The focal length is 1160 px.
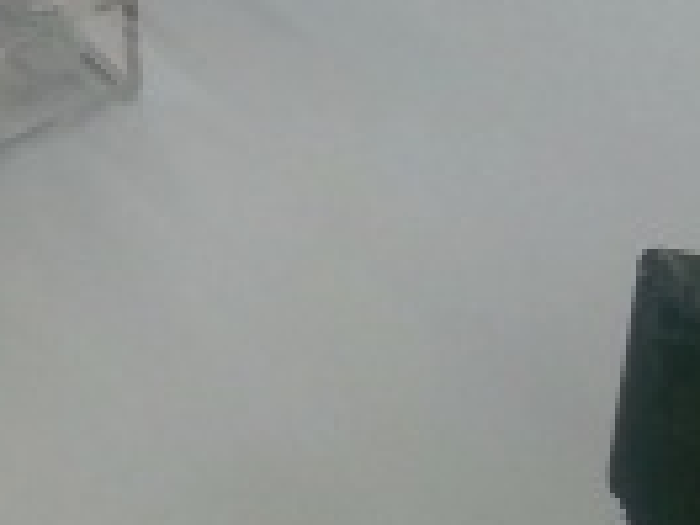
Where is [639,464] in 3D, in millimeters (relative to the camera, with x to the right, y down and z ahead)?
(24, 18, 103)

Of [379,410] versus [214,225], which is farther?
[214,225]

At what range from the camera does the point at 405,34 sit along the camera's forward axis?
0.31 metres

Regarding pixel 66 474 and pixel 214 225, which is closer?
pixel 66 474

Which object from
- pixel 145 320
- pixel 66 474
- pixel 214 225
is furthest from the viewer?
pixel 214 225

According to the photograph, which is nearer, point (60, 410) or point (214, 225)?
point (60, 410)

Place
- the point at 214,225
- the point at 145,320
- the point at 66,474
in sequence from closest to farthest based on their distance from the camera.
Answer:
the point at 66,474
the point at 145,320
the point at 214,225

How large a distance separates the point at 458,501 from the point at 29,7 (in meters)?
0.15

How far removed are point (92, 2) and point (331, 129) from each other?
0.07 m

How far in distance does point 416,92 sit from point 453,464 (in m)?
0.11

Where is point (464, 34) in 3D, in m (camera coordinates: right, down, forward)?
(0.029, -0.059, 0.315)

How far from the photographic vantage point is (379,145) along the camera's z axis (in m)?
0.28

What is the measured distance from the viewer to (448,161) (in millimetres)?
283

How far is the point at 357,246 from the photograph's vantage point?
0.26 m

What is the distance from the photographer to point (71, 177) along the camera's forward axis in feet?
0.89

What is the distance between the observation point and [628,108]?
0.983ft

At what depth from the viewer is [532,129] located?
0.959ft

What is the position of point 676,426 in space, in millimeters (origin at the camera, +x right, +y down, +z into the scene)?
(26, 14, 97)

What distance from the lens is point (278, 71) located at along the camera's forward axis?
30.1 centimetres

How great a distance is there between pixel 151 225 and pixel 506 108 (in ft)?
0.31

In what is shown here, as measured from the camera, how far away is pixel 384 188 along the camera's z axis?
0.28 m

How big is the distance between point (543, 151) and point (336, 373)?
0.09 m

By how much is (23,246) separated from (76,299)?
0.02 m
